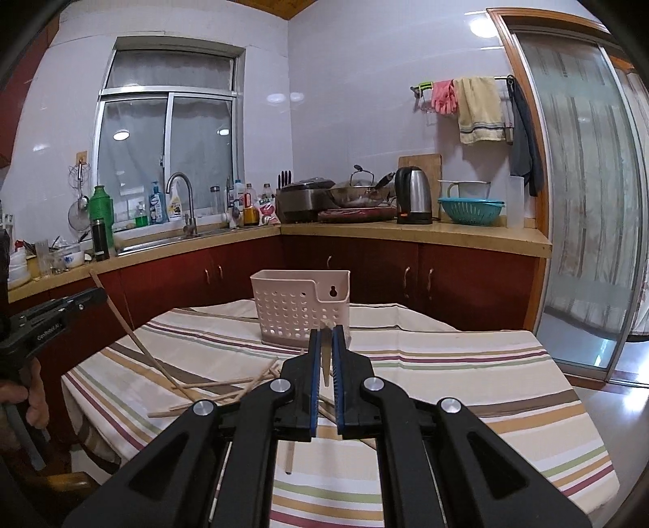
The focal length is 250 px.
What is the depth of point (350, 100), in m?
1.359
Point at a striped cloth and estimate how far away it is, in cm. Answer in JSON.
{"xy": [503, 375], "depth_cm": 31.8}
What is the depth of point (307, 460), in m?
0.231
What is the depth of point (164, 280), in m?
0.829
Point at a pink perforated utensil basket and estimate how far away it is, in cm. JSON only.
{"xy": [294, 301], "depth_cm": 44.8}
